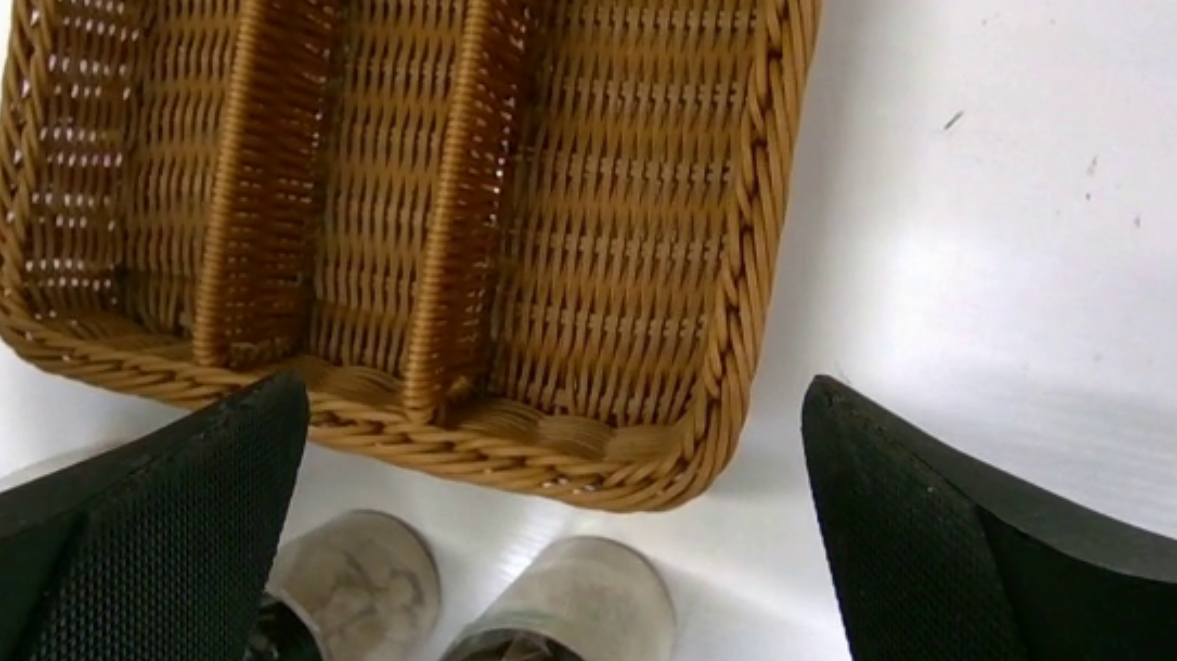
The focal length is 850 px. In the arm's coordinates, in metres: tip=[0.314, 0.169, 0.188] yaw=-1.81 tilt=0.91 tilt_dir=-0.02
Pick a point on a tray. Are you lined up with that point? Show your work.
Tray: pixel (423, 131)
Spot straight below the gripper: (697, 338)
Offset right in the picture ≈ -0.108 m
Offset up in the picture ≈ 0.081 m
Picture right, in the arm's axes = (cos(yaw), sin(yaw)) = (cos(-1.81), sin(-1.81)) = (-0.237, -0.972)
Picture up, in the arm's axes = (-sin(yaw), cos(yaw)) = (0.972, -0.237)
Move = offset right × picture right + offset up × picture up = -0.108 × (-0.237, -0.972) + 0.081 × (0.972, -0.237) = (0.104, 0.086) m
Target = tip + move = (0.314, 0.169) + (0.104, 0.086) = (0.418, 0.255) m
Length of the move = √(0.104² + 0.086²) = 0.135 m
Lined up (within 0.02 m)? 0.135 ≥ 0.02, so no
